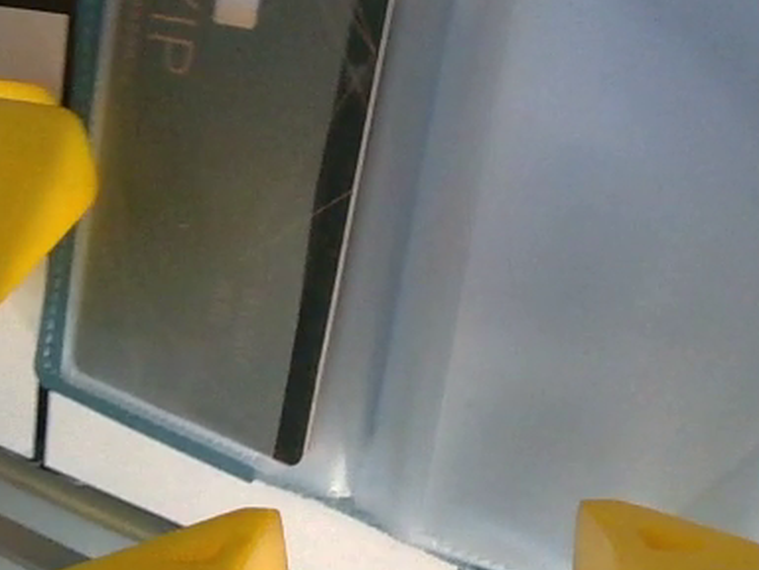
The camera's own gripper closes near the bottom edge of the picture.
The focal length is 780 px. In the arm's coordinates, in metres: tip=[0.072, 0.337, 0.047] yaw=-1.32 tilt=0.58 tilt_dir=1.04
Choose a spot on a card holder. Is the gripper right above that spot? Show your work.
Card holder: pixel (667, 162)
Where the gripper would land: (501, 476)
Gap right in the image ~ 0.024 m
Gap up in the image ~ 0.046 m
Image right, in the arm's axes = (cos(yaw), sin(yaw)) = (cos(-1.32), sin(-1.32)) = (0.248, -0.969)
Image up, in the arm's axes = (-sin(yaw), cos(yaw)) = (0.969, 0.248)
Move = gap right * image right + gap up * image up = 0.024 * (0.248, -0.969) + 0.046 * (0.969, 0.248) = (0.051, -0.012) m
New position = tip + move = (0.072, 0.337) + (0.051, -0.012) = (0.123, 0.325) m
Length of the move = sqrt(0.051**2 + (-0.012)**2) = 0.052 m
Lined up (within 0.02 m)? 0.052 >= 0.02, so no
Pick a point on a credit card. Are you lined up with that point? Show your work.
Credit card: pixel (237, 93)
Where the gripper would land: (501, 476)
Gap right in the image ~ -0.044 m
Gap up in the image ~ 0.061 m
Image right, in the arm's axes = (cos(yaw), sin(yaw)) = (cos(-1.32), sin(-1.32)) = (0.248, -0.969)
Image up, in the arm's axes = (-sin(yaw), cos(yaw)) = (0.969, 0.248)
Move = gap right * image right + gap up * image up = -0.044 * (0.248, -0.969) + 0.061 * (0.969, 0.248) = (0.048, 0.058) m
New position = tip + move = (0.072, 0.337) + (0.048, 0.058) = (0.120, 0.395) m
Length of the move = sqrt(0.048**2 + 0.058**2) = 0.075 m
Lined up (within 0.02 m)? 0.075 >= 0.02, so no
